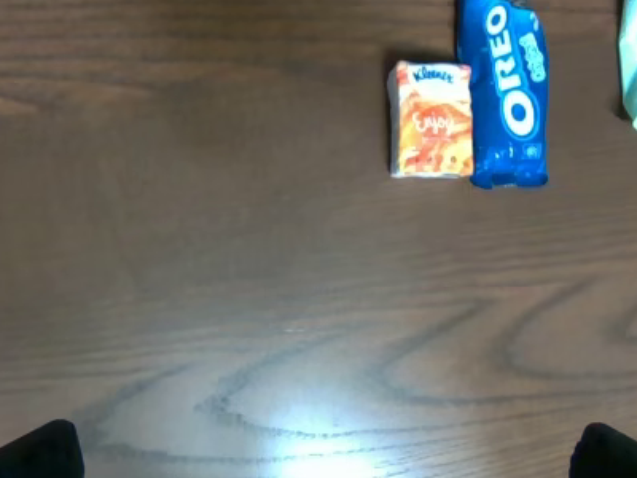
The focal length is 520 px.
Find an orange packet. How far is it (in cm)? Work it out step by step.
Position in the image: (427, 86)
Edges: (429, 65), (433, 176)
Size in the image = √((433 - 429)² + (176 - 65)²) = 111 px
Real size ≈ 7.2 cm
Distance = focal length · real size / size in the image = 520 · 7.2 / 111 = 33.7 cm
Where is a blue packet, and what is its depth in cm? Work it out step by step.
Position in the image: (502, 43)
Edges: (470, 85), (548, 82)
Size in the image = √((548 - 470)² + (85 - 82)²) = 78 px
Real size ≈ 5.1 cm
Distance = focal length · real size / size in the image = 520 · 5.1 / 78 = 34.0 cm
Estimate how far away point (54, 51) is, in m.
0.331
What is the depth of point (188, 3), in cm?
34.2
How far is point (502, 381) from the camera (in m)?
0.388
